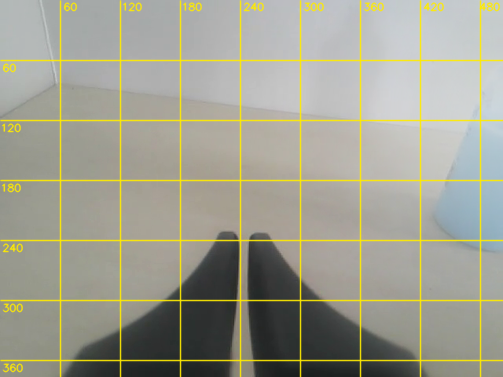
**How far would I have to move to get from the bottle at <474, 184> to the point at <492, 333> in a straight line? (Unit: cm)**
Approx. 13.6 cm.

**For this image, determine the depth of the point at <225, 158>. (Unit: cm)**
Approx. 53.4 cm.

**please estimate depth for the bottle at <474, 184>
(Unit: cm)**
Approx. 37.9 cm.

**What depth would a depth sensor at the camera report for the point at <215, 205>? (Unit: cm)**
Approx. 44.3 cm.

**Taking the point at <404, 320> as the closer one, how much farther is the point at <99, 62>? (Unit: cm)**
Approx. 38.1 cm.

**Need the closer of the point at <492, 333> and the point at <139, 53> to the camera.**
The point at <492, 333>.

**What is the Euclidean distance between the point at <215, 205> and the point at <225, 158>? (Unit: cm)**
Approx. 10.8 cm.

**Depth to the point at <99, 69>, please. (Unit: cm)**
Approx. 71.1 cm.

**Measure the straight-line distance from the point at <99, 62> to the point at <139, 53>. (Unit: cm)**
Approx. 8.2 cm.

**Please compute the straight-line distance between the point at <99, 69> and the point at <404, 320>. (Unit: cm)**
Approx. 63.9 cm.

